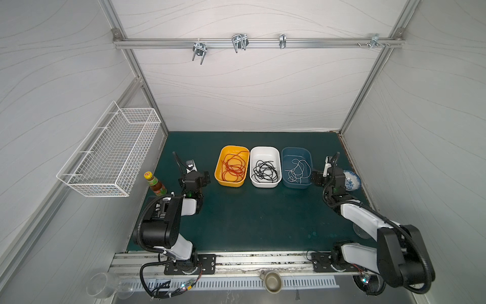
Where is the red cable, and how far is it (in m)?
(234, 167), 1.056 m
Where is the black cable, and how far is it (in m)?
(263, 170), 1.024 m
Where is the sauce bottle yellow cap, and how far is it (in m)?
(156, 187), 0.856 m
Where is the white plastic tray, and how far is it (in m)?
(265, 162), 1.067 m
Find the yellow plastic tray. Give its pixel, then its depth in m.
(231, 165), 1.057 m
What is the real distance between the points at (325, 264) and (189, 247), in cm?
53.6
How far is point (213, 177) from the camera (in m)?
0.94
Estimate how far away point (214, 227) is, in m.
0.85
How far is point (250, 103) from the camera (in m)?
1.11
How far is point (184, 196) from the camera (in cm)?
64.3
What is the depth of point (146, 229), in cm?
44.9
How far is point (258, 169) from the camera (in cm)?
103.6
